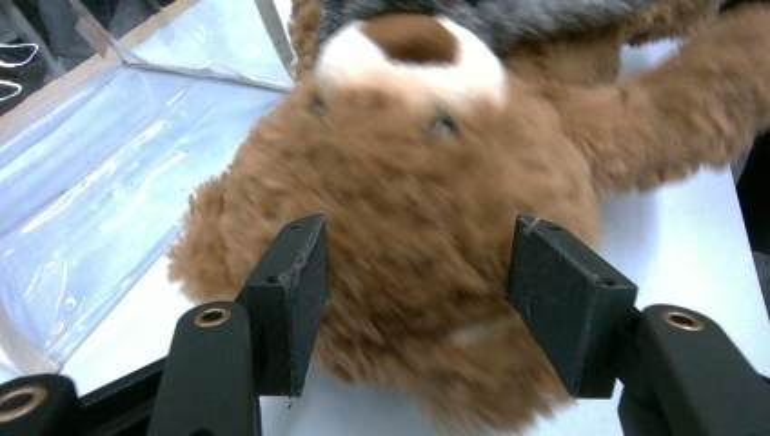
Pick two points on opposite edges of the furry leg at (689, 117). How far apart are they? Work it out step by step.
Physical size ≈ 4.5 cm
Endpoints: (664, 63), (712, 164)
Size in pixels = √((712 - 664)² + (164 - 63)²) = 112 px
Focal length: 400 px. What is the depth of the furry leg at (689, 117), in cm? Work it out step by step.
Distance = focal length · physical size / size in pixels = 400 · 4.5 / 112 = 16.1 cm
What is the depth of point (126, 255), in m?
0.230
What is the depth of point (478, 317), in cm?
9.3
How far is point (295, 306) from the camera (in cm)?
6.8
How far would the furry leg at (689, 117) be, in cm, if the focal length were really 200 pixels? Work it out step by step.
Distance = focal length · physical size / size in pixels = 200 · 4.5 / 112 = 8.0 cm
